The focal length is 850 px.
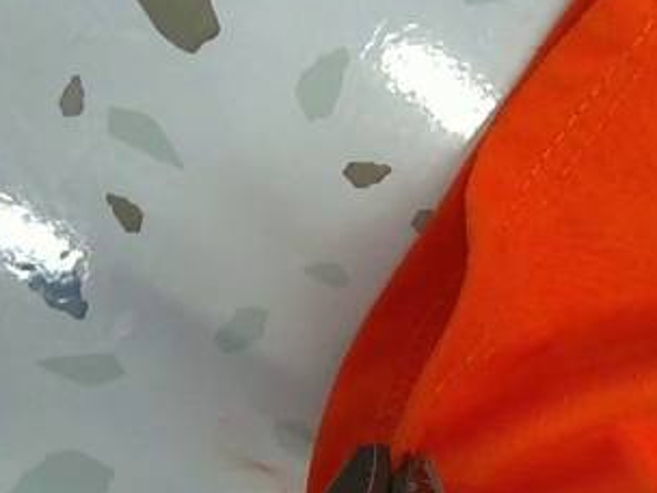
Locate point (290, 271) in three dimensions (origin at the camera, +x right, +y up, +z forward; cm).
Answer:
(-0.7, -0.5, 16.7)

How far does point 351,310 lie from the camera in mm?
169

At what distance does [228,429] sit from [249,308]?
2.5 centimetres

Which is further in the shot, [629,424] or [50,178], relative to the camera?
[629,424]

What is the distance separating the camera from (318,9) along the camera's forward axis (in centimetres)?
15.9

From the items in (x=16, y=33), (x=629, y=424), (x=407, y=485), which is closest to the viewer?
(x=407, y=485)

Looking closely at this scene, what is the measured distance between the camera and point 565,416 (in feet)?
0.577

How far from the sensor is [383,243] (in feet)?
0.549

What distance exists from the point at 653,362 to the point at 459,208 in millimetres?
58

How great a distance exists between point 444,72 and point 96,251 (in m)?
0.073

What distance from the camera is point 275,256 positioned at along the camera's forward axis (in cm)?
16.6

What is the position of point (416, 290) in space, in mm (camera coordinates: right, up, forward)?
(18, -9, 169)

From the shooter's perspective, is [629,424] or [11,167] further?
[629,424]

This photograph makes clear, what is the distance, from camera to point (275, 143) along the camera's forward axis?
0.162 meters

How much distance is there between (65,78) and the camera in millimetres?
157

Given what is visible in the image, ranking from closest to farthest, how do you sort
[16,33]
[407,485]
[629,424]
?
1. [407,485]
2. [16,33]
3. [629,424]

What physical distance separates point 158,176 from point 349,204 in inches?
1.39

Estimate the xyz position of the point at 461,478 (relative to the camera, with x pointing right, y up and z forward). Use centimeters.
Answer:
(2.8, -5.0, 17.5)

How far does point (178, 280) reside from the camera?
0.541 ft

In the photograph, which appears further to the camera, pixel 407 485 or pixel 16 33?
pixel 16 33

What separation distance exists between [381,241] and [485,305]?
26mm

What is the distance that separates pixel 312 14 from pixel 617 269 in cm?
8.1

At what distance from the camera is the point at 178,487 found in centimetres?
17.2
